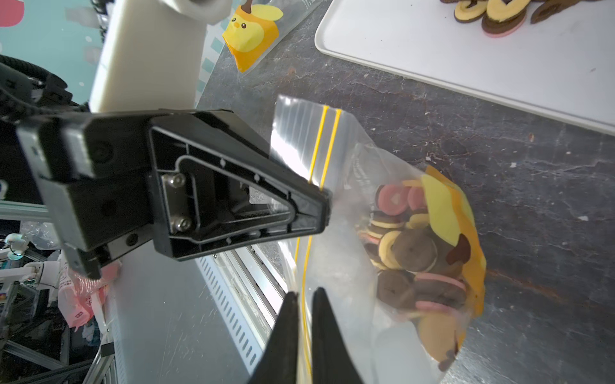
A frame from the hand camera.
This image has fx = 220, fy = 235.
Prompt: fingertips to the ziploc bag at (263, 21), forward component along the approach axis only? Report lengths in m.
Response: That'd be 0.387m.

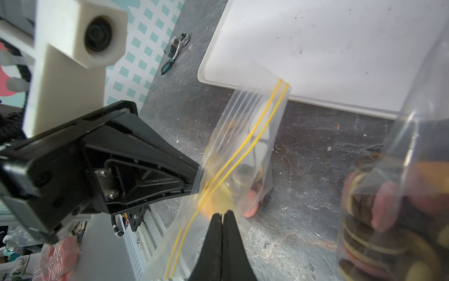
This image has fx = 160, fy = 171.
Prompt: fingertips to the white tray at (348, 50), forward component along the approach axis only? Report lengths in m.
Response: That'd be 0.143m.

